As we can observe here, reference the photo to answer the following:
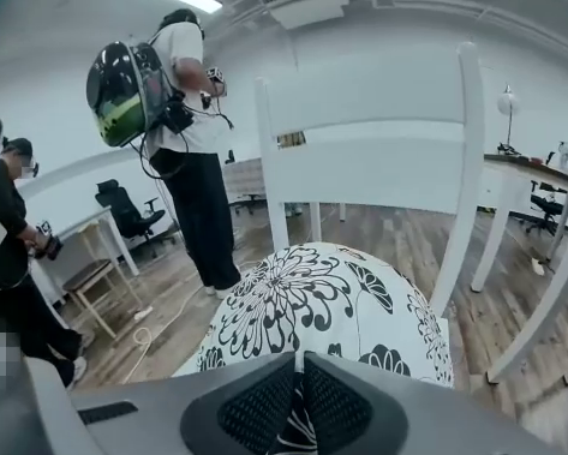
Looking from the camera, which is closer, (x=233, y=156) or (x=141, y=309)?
(x=141, y=309)

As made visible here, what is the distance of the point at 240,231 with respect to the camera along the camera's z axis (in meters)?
2.24

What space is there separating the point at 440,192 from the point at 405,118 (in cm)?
10.7

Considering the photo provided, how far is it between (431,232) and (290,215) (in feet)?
5.73

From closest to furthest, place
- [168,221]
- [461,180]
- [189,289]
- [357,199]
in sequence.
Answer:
1. [461,180]
2. [357,199]
3. [189,289]
4. [168,221]

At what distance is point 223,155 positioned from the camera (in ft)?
11.38

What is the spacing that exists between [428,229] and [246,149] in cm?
312.8

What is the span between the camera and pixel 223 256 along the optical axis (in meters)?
0.99

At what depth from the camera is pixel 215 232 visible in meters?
0.92

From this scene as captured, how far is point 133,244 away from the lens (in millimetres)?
2246

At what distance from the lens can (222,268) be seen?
1.00 m

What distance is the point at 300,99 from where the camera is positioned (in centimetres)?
26.2

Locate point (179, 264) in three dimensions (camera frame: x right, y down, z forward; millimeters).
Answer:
(-1018, 331, 1617)

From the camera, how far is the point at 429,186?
0.20 metres

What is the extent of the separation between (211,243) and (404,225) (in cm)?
181.3

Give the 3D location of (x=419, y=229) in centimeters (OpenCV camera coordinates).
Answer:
(133.7, -1.8, 151.8)

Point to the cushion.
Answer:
(312, 291)

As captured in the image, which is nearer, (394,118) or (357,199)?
(394,118)
